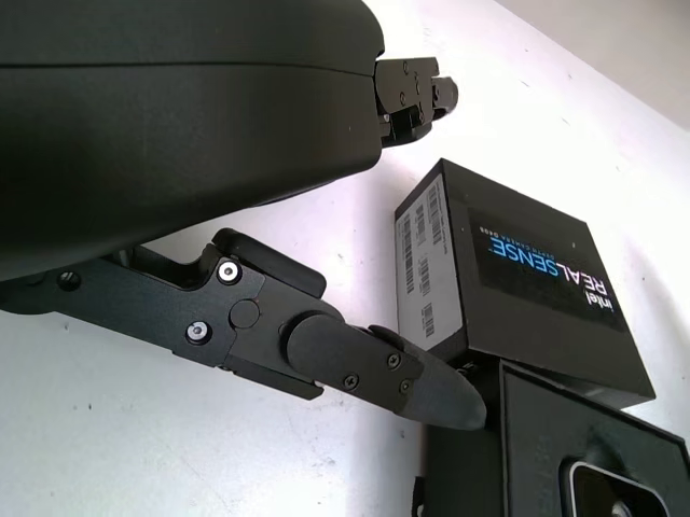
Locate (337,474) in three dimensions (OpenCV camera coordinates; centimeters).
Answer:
(-0.2, 6.6, 12.5)

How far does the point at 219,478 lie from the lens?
0.366ft

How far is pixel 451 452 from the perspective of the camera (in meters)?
0.126

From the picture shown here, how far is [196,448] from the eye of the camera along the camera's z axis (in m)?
0.112

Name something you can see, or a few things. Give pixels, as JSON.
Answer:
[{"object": "lid", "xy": [538, 280]}]

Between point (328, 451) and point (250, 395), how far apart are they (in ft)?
0.095

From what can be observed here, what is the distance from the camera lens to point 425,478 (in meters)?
0.133

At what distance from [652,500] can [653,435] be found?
23mm

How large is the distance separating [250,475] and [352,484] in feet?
0.102

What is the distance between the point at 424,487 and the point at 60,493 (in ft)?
0.323

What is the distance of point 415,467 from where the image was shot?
0.136 m

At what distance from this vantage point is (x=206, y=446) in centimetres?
11.4

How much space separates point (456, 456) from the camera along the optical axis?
12.3cm

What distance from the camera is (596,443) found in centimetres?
12.4

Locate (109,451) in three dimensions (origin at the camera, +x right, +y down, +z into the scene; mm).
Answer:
(-58, 49, 104)
